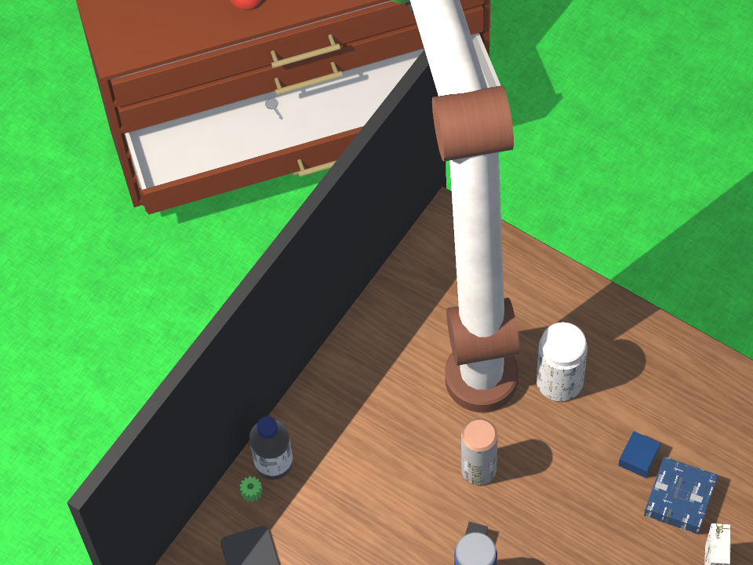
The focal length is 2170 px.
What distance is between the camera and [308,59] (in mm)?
4282

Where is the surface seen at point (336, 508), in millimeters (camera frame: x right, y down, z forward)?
(-59, 340, 3261)

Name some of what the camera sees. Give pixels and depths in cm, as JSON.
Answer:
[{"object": "box", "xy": [718, 544], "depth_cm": 311.5}, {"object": "block", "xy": [639, 454], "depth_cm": 325.6}]

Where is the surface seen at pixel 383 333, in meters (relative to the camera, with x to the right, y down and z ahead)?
(0.010, 0.080, 3.397)

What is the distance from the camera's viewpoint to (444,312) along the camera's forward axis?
11.190 feet

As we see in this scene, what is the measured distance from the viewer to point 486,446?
315.5 centimetres

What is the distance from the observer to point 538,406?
3.330m

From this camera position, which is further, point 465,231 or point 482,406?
point 482,406

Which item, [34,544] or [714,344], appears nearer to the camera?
[714,344]

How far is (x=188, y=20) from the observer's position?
13.770ft

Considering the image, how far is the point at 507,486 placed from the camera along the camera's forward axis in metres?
3.269

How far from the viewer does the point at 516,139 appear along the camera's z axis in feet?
15.160

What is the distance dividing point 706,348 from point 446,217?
46.5cm

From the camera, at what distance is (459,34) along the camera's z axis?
2.921 meters

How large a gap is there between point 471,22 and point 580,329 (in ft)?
4.151

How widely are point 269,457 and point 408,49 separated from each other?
4.519ft

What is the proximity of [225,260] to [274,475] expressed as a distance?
129.0 centimetres

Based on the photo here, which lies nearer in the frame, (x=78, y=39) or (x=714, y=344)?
(x=714, y=344)
